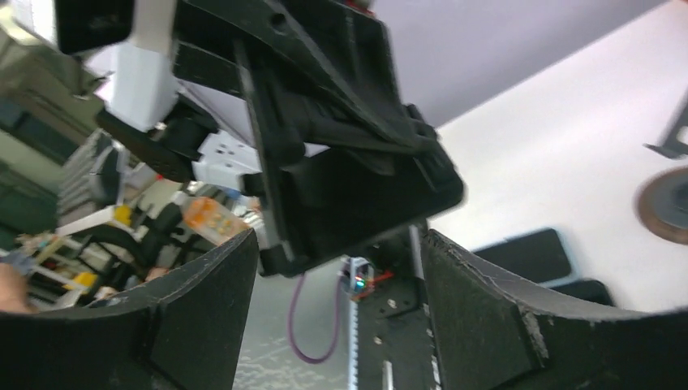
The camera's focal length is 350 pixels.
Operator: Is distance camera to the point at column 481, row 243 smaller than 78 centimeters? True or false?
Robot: True
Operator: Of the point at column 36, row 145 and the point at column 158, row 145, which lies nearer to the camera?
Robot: point at column 158, row 145
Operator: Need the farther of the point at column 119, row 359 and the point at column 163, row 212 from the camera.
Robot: point at column 163, row 212
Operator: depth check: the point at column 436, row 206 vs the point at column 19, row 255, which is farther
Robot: point at column 19, row 255
